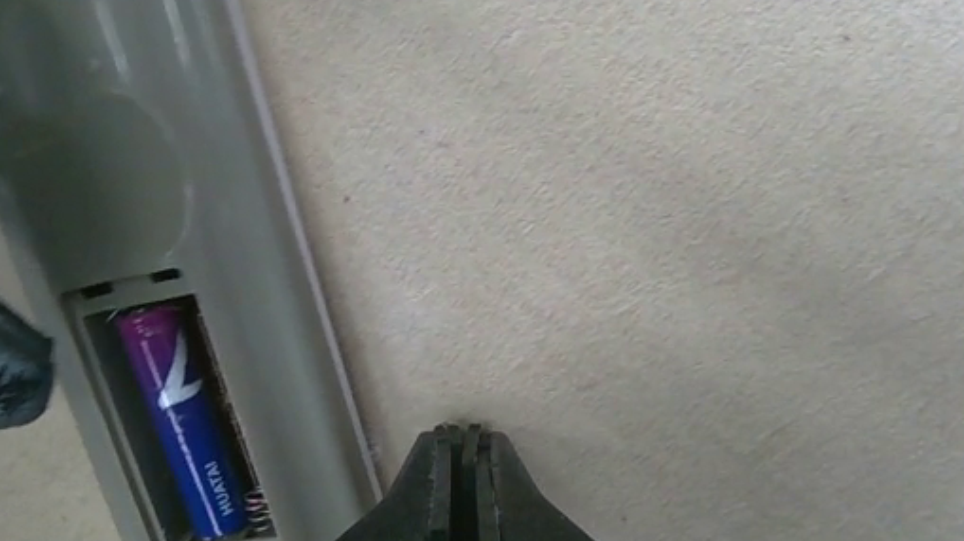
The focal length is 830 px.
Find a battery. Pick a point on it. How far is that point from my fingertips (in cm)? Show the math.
Where the fingertips would meet: pixel (466, 431), depth: about 14.8 cm
Battery: pixel (152, 326), depth: about 13.5 cm
Ahead = object depth - fingertip depth = 13.5 - 14.8 = -1.3 cm
Right of the fingertips: about -5.1 cm
Down from the fingertips: about -1.9 cm
Straight-line distance = sqrt(ahead^2 + right^2 + down^2) = sqrt((-1.3)^2 + (-5.1)^2 + (-1.9)^2) = 5.6 cm
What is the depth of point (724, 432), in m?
0.15
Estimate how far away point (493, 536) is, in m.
0.09
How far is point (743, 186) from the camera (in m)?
0.14
